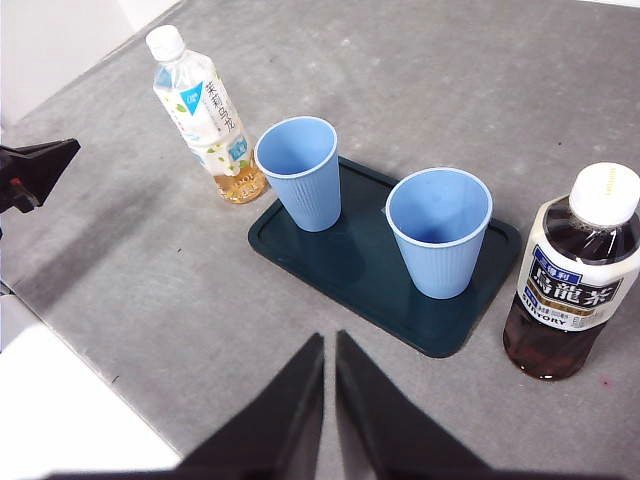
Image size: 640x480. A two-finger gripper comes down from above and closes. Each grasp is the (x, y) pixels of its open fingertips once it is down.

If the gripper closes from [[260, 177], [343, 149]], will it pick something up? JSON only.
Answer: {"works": true}

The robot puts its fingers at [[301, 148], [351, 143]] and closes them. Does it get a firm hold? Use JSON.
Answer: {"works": false, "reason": "finger_hits_object"}

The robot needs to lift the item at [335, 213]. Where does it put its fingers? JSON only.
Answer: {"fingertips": [[260, 179], [344, 151]]}

